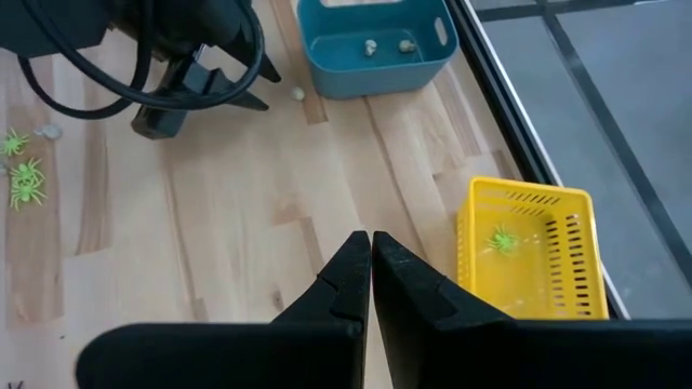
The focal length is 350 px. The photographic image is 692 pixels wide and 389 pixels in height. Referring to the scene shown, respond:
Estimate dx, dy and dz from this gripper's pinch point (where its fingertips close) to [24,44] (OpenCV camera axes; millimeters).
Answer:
(-175, -94, 71)

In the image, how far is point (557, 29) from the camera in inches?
63.28

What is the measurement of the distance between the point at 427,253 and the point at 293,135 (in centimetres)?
17.8

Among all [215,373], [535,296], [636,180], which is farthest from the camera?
[636,180]

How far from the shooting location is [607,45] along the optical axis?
1.606 metres

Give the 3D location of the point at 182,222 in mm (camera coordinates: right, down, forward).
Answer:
(-149, 27, 324)

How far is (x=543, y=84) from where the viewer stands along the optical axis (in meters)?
1.493

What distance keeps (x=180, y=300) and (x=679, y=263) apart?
5.554 feet

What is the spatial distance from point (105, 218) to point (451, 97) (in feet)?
1.221

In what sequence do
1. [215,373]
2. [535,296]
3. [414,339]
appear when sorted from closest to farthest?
[215,373] → [414,339] → [535,296]

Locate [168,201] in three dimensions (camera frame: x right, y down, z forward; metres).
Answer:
(-0.164, 0.009, 0.329)

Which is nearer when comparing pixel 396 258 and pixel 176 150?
pixel 396 258

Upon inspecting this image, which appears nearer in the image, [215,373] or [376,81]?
[215,373]

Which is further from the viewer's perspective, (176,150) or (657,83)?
(657,83)

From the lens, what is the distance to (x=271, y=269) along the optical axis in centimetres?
31.8

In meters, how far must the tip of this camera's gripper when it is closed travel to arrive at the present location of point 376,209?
0.238

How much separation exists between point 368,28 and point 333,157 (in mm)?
165

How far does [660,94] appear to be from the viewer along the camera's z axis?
5.053 ft

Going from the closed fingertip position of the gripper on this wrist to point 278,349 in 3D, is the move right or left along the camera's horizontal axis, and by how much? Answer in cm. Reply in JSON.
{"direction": "left", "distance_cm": 1.7}

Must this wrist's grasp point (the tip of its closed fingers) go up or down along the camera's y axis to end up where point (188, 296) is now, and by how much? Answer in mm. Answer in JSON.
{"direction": "down", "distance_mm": 72}

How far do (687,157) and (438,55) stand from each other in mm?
1695

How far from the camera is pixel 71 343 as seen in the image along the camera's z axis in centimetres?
28.3

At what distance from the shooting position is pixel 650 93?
153.7 cm

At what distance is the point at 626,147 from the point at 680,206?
0.294 metres

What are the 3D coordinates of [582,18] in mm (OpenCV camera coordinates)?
(1128, -819, 1644)

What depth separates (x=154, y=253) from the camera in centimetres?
31.2

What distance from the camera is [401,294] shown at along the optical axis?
7.5 centimetres
